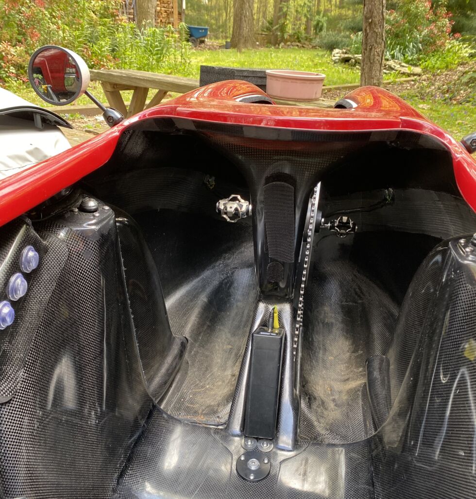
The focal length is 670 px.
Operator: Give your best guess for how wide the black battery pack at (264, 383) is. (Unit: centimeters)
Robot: 8.0 cm.
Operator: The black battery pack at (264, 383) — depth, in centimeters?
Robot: 172.8 cm.
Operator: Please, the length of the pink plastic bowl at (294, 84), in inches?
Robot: 10.2 in.
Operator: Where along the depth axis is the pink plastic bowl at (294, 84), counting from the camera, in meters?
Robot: 3.106 m.
